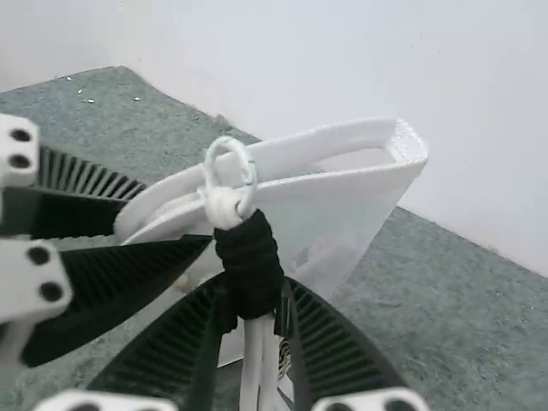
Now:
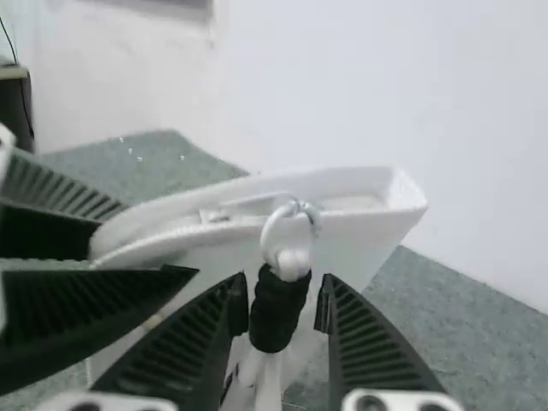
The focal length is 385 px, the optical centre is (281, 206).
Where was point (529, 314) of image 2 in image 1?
[471, 247]
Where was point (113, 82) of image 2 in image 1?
[54, 14]
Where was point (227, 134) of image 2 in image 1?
[183, 72]
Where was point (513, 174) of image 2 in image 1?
[464, 117]
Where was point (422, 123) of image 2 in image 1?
[380, 65]
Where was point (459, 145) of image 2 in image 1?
[415, 87]
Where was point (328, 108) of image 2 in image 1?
[287, 46]
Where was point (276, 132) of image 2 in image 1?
[235, 71]
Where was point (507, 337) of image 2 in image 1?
[449, 269]
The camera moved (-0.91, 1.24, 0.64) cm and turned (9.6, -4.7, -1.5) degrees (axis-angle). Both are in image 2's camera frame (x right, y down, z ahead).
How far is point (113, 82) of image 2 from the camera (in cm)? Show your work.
Match in image 1: (54, 14)
Lens distortion: small
Corrected for the turn = (54, 14) rotated by (-9.6, 4.7, 1.5) degrees = (111, 90)
Disparity in y = 90 − 82 = 8 px, too small to triangulate
Depth by eye ≈ 82.3 cm
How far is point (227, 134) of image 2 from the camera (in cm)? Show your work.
Match in image 1: (183, 72)
Lens distortion: small
Corrected for the turn = (183, 72) rotated by (-9.6, 4.7, 1.5) degrees = (222, 141)
Disparity in y = 141 − 134 = 7 px, too small to triangulate
Depth by eye ≈ 66.1 cm
